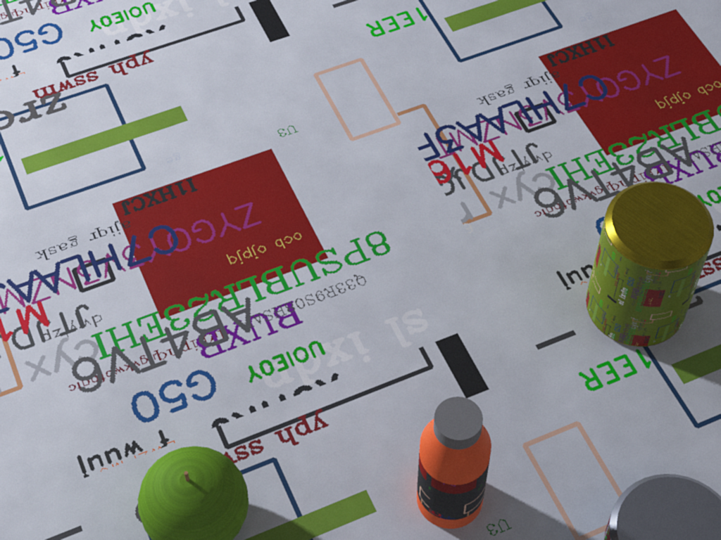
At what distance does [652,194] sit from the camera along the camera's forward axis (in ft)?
3.08

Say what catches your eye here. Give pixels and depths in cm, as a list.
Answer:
- bottle (453, 464): 84.8 cm

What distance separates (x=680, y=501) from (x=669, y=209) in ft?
0.65

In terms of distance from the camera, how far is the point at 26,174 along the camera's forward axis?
109.4 centimetres

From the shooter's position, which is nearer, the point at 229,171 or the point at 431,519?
the point at 431,519

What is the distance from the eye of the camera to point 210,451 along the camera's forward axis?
35.18 inches

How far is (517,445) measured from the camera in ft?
3.14

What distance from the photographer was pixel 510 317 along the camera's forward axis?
3.329ft

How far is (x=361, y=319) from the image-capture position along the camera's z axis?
3.329 feet

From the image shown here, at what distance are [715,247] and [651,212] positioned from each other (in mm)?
140

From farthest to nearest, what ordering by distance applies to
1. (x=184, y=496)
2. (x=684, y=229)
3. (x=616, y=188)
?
(x=616, y=188) → (x=684, y=229) → (x=184, y=496)

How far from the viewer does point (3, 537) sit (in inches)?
36.26

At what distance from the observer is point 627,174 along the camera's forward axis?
42.84 inches

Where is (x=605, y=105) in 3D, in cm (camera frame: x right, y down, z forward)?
(20.3, -13.7, 112.9)

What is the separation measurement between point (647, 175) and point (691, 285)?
0.17m

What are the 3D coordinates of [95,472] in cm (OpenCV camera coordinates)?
(-18.4, 14.1, 94.7)

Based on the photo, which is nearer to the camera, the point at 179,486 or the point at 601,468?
the point at 179,486

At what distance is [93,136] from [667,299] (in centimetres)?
48.3
